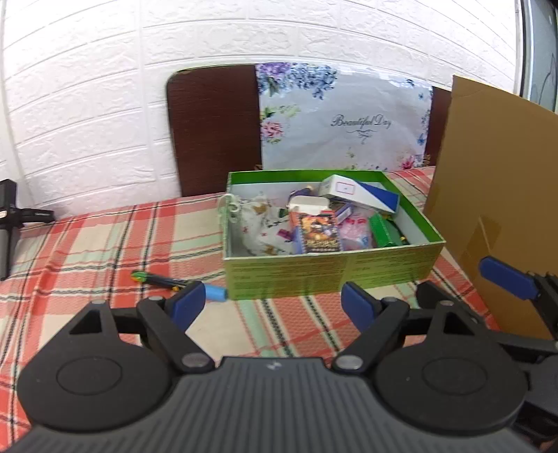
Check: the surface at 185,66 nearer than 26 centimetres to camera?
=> nope
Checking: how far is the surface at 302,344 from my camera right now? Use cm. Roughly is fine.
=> ~25 centimetres
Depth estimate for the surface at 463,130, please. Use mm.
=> ~299 millimetres
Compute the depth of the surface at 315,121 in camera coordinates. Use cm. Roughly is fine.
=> ~50 centimetres
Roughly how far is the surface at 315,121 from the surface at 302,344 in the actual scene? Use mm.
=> ~428 millimetres
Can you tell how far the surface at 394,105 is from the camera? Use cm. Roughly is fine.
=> ~53 centimetres
